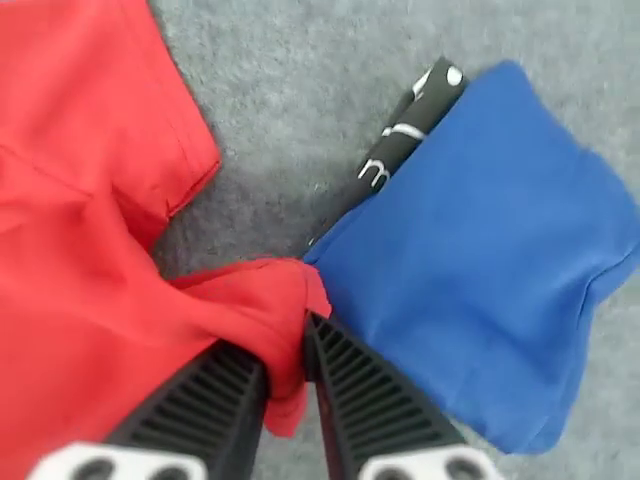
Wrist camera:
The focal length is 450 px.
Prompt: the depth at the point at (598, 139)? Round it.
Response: 0.32m

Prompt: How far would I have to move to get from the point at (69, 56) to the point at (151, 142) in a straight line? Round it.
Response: 0.05m

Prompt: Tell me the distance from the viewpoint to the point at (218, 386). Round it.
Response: 0.10m

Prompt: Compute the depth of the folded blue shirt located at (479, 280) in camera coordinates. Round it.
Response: 0.23m

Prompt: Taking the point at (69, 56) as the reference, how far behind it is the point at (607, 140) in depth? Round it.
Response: 0.13m

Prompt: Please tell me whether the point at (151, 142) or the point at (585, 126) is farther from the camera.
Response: The point at (585, 126)

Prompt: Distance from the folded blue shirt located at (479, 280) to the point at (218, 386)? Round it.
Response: 0.17m

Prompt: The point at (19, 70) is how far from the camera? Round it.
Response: 0.18m

